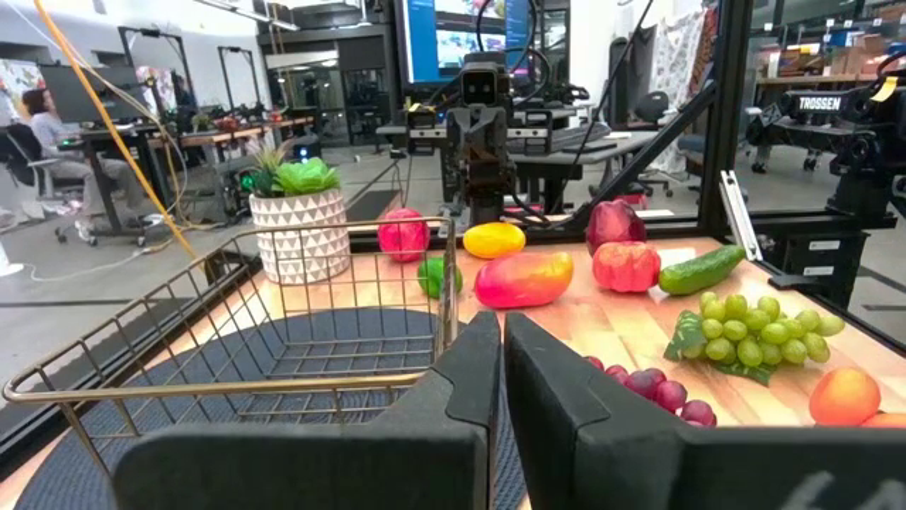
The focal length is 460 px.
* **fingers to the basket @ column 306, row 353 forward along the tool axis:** 31 cm
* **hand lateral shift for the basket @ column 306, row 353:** left: 17 cm
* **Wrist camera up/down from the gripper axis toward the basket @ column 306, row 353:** down
